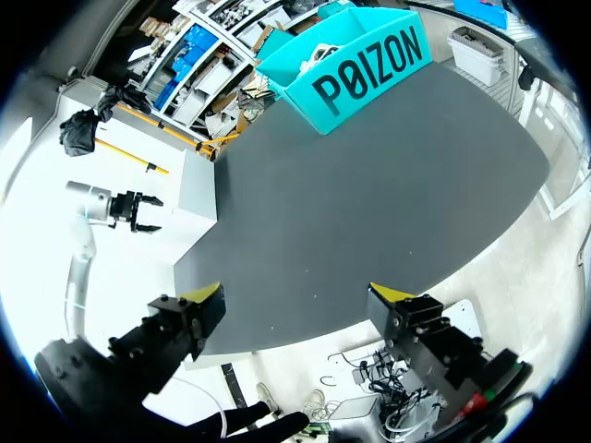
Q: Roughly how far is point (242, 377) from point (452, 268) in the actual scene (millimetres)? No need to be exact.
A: 1860mm
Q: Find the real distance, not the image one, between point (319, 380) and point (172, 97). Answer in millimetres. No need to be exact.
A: They're about 2980mm apart.
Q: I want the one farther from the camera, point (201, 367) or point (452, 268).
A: Point (201, 367).
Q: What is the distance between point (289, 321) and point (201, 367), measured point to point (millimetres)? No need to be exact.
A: Somewhere around 1133mm.
